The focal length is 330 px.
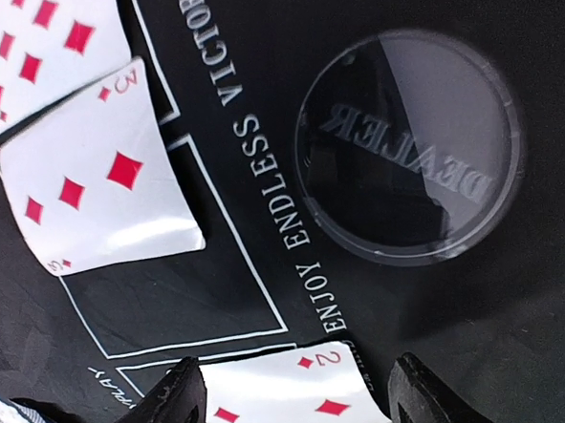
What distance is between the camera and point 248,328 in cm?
10.8

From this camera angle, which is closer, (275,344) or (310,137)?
(310,137)

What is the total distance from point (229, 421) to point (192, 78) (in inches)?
5.73

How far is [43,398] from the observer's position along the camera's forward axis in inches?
7.25

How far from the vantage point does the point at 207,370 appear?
0.120m

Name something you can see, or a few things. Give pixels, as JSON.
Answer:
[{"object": "clear round disc marked DEALER", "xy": [411, 146]}]

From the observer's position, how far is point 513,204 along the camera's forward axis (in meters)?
0.077

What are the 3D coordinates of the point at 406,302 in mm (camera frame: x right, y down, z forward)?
(38, 28, 94)

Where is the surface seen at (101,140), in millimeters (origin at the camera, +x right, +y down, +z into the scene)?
(-58, -22, 91)

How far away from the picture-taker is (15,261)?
125 mm

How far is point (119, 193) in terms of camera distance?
9.7 cm

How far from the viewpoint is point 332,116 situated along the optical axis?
3.06 inches

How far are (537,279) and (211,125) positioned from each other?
113 millimetres

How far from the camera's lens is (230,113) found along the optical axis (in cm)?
8.3

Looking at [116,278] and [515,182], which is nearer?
[515,182]

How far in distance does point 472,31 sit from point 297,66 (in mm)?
47

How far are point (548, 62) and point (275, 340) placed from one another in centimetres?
12.3
